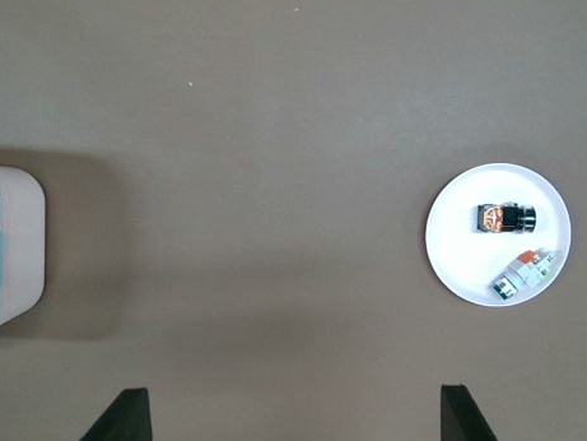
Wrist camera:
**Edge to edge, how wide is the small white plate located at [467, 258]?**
18.5 cm wide.

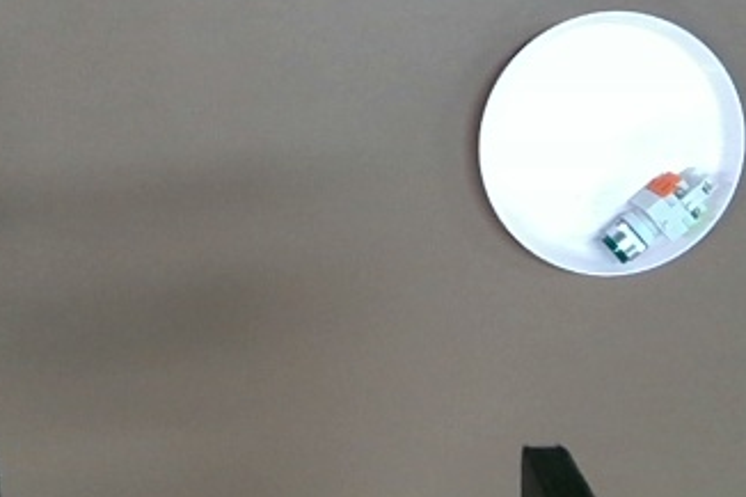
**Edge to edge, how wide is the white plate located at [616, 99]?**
18.7 cm wide.

